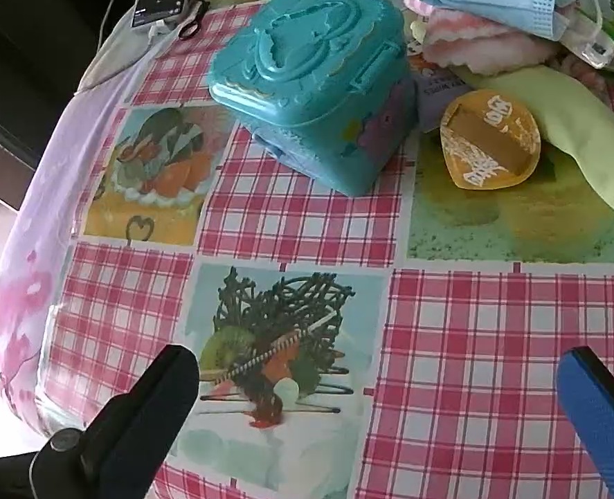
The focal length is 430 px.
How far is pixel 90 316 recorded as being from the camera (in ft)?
0.88

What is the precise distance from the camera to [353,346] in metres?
0.20

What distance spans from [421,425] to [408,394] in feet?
0.05

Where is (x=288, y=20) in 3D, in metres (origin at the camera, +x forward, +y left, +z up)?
(0.178, 0.012, 0.106)

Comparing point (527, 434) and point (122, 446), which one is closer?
point (122, 446)

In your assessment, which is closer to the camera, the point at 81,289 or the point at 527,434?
the point at 527,434

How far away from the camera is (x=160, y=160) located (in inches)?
11.75

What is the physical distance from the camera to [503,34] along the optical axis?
7.21 inches

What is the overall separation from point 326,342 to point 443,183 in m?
0.10

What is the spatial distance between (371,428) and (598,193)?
15.3 centimetres

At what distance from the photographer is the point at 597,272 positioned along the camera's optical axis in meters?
0.16

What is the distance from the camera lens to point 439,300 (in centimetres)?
19.1

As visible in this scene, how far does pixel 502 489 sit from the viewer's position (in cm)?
14.3

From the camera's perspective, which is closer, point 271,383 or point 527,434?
point 527,434

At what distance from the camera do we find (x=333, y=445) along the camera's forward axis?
180 mm

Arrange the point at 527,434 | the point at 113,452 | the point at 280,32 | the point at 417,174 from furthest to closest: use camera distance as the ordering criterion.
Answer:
the point at 417,174 → the point at 280,32 → the point at 527,434 → the point at 113,452

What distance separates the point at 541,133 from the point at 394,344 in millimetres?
124

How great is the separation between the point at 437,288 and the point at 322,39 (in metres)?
0.12

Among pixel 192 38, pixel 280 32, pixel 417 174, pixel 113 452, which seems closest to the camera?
pixel 113 452

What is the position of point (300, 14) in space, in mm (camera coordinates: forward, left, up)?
(175, 6, 108)

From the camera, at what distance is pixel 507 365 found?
0.17 meters

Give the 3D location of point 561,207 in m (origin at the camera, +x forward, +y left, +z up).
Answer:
(0.182, -0.124, 0.020)

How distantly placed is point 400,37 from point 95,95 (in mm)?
346
